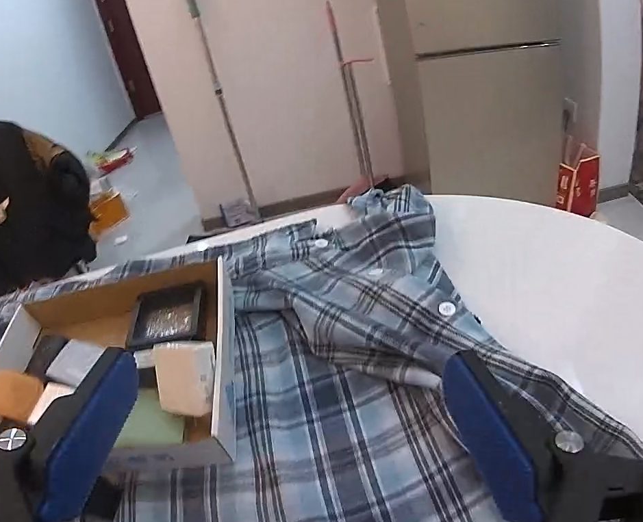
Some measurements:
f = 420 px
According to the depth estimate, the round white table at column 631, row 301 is 290 millimeters from the camera.
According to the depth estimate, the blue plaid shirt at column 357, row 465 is 244 millimeters from the camera.
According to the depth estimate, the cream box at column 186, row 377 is 269 millimeters from the camera.
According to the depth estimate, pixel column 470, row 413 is 95 millimeters from the camera.
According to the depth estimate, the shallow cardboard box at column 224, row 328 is 311 millimeters from the camera.
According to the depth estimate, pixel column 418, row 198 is 429 millimeters from the camera.
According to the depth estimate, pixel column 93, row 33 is 3252 millimeters from the camera.
